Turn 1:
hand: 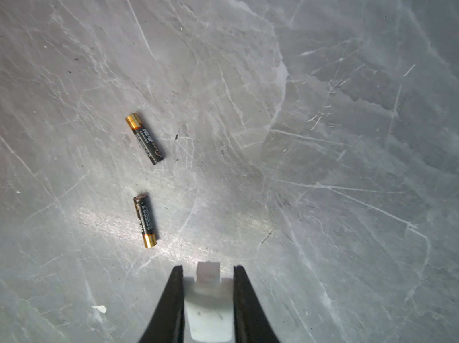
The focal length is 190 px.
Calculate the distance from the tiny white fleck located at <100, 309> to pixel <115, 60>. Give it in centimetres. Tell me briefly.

I get 21.7 centimetres.

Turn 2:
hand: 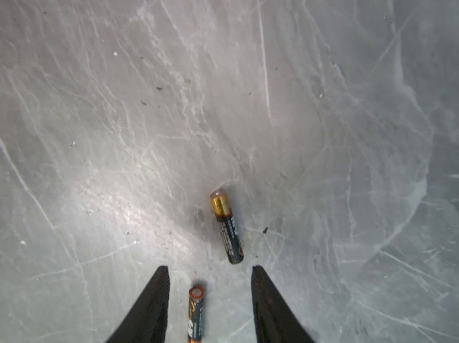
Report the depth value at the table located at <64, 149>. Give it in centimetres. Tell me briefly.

About 10.3 centimetres.

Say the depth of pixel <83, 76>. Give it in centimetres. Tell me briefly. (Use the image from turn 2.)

It's 9.6 centimetres away.

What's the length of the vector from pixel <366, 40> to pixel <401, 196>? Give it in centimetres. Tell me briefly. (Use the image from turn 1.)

Straight line: 12.9 centimetres.

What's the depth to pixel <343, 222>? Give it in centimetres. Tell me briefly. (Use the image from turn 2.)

I'd estimate 13.4 centimetres.

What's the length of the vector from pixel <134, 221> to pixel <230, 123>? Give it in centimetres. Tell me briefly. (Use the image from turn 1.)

Looks like 12.0 centimetres.

